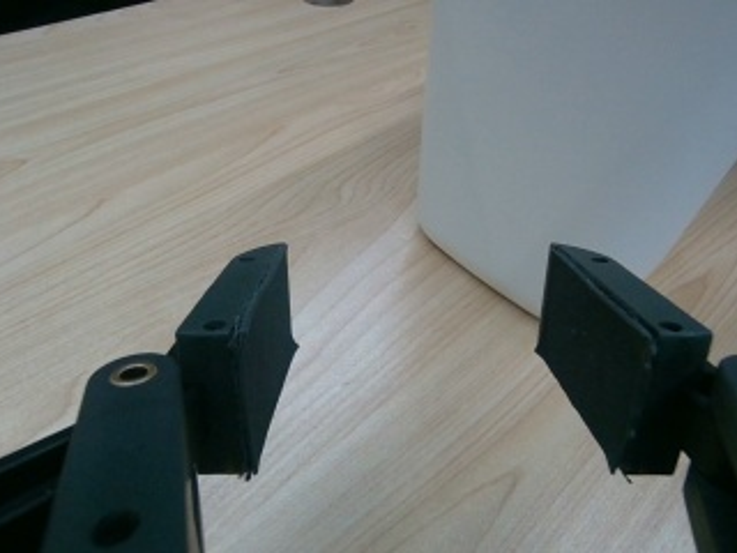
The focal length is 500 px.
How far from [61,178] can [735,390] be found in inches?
12.06

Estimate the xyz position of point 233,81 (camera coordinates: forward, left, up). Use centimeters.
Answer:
(35.1, 9.4, 13.6)

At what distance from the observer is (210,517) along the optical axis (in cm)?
15.9

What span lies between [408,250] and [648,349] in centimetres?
17.4

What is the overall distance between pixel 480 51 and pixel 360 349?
0.386 ft

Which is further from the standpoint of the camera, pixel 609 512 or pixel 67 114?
pixel 67 114

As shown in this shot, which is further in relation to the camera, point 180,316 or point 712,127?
point 180,316

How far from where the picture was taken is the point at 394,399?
0.619 ft

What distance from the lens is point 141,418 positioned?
0.063 m

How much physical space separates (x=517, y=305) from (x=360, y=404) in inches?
3.32

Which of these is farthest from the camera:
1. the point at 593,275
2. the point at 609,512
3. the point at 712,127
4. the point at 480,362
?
the point at 480,362

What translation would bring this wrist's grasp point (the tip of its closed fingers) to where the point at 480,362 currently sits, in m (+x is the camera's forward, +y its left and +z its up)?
(0.089, -0.033, -0.033)

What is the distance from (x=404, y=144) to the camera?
304 mm

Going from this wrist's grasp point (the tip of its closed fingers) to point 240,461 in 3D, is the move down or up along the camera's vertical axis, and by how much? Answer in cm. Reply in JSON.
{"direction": "down", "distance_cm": 2.8}

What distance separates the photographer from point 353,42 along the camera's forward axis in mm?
402

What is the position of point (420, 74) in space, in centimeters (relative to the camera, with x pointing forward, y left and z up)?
(36.7, -3.8, 14.9)

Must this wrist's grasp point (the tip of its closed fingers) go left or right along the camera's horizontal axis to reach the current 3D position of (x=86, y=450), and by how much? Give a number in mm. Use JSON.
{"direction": "left", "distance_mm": 45}

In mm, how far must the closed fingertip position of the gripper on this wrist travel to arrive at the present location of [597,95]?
85

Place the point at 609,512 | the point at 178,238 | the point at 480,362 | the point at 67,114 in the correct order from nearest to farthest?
the point at 609,512, the point at 480,362, the point at 178,238, the point at 67,114

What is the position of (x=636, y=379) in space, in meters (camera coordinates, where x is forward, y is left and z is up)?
(0.075, -0.041, -0.016)

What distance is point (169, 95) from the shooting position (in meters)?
0.336

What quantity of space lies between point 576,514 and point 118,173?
27.2 cm

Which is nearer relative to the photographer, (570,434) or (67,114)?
(570,434)

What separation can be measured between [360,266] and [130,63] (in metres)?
0.261

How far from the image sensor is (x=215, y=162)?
28.6 cm

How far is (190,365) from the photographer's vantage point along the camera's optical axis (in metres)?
0.077

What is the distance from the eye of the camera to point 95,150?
0.290 meters
